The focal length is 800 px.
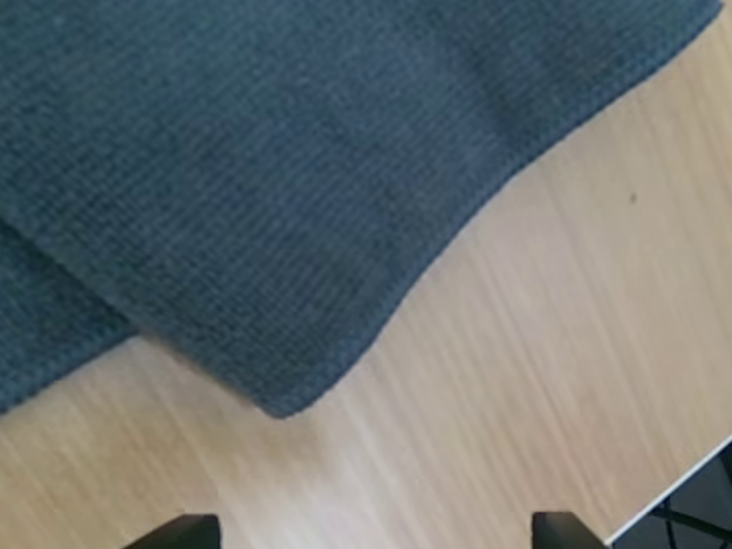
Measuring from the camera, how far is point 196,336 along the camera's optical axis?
14.6 centimetres

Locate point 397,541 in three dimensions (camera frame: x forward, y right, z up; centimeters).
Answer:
(17.4, 0.7, -5.9)

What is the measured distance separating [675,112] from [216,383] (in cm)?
13.8

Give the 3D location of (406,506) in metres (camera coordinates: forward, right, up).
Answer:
(0.175, 0.009, -0.052)

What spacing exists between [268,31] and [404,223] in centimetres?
4.3

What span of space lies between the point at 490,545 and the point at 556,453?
2.8 centimetres

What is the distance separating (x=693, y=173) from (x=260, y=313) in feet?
0.425

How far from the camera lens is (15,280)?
0.465 feet

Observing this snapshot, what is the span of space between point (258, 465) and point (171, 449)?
17 mm

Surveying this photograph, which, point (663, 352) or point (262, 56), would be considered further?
point (663, 352)

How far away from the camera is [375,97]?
158mm

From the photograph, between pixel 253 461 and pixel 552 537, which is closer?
pixel 552 537

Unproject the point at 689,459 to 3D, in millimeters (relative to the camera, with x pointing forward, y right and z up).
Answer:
(206, 88, -50)

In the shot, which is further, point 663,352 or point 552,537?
point 663,352

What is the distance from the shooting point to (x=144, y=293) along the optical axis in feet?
0.469

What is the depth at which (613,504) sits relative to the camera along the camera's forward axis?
19.6cm

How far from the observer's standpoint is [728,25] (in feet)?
0.716

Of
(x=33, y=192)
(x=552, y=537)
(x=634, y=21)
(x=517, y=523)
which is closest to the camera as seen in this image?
(x=552, y=537)

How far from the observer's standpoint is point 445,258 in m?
0.182

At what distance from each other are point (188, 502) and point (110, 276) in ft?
0.157

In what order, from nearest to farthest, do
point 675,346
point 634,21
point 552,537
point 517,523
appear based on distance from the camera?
point 552,537
point 634,21
point 517,523
point 675,346

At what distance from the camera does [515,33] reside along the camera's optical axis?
161 millimetres

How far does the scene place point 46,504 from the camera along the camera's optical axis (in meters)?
0.149
